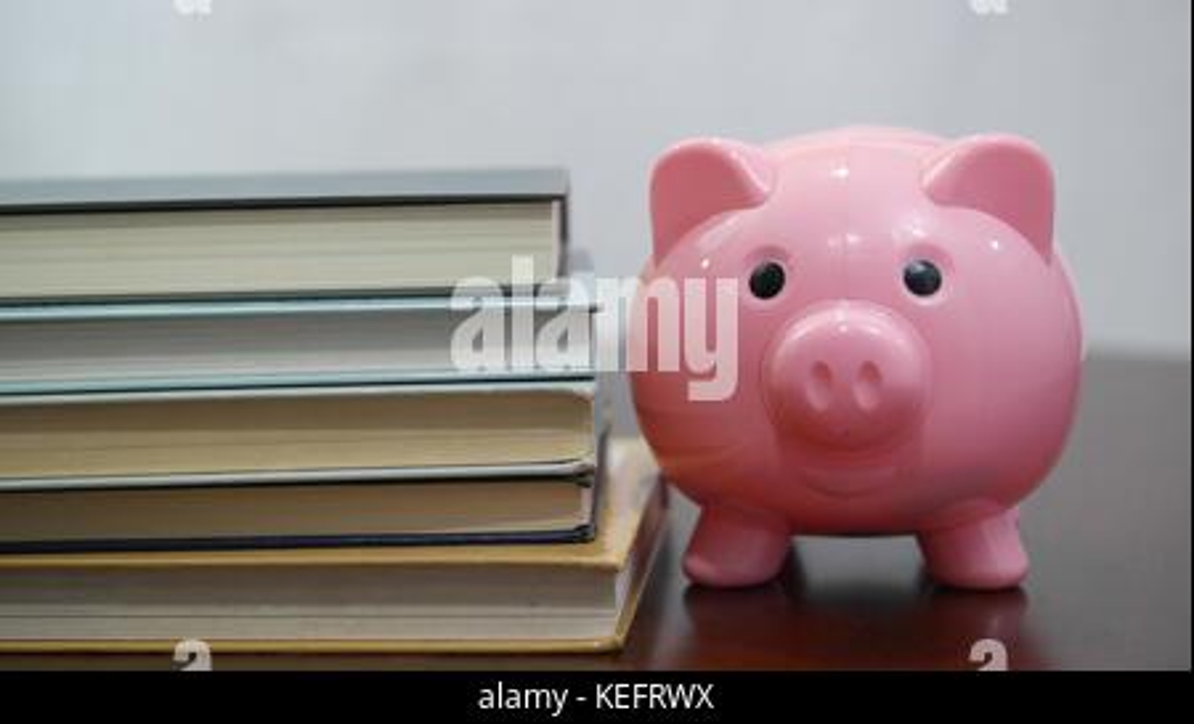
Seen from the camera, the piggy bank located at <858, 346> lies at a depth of 52.1 cm.
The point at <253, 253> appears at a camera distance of 53.5 cm.
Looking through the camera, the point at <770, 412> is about 54.5 cm away.
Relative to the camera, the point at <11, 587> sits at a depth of 53.1 cm.
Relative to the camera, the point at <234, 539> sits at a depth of 53.3 cm.
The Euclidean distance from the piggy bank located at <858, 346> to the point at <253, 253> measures 17.0 cm.
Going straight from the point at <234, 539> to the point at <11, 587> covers 6.3 cm.
